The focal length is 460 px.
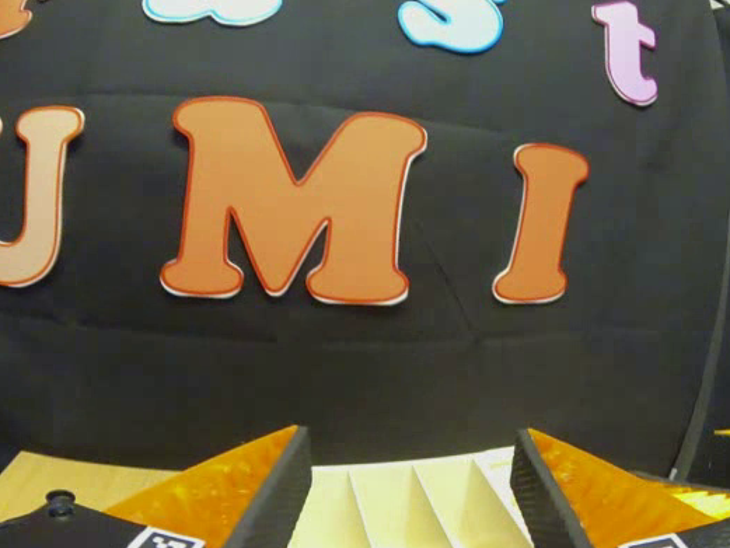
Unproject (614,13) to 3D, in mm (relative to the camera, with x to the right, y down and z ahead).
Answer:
(540, -661, 722)

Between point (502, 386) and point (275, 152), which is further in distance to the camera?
point (502, 386)

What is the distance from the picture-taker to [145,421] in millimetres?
689

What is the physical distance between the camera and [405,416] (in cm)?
78.2

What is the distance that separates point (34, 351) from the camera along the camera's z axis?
60.9 cm

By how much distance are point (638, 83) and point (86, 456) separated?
141.5cm

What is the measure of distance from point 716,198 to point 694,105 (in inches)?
10.93

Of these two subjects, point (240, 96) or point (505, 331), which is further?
point (505, 331)

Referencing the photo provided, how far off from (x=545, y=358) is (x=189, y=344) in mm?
656

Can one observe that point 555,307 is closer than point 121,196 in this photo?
No

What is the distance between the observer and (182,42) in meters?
0.563

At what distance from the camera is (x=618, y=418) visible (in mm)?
895

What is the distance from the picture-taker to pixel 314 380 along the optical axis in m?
0.739

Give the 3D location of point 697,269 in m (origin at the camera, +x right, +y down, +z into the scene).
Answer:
(0.812, -0.005, 0.884)

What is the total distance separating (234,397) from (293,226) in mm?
345

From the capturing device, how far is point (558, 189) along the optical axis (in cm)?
76.5

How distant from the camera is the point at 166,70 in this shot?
56.6 cm

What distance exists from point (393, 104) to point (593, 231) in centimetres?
47.7

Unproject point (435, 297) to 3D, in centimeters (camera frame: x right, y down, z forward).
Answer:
(11.8, 4.6, 74.9)

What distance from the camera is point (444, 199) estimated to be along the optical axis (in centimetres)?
71.7

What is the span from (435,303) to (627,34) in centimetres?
80.2
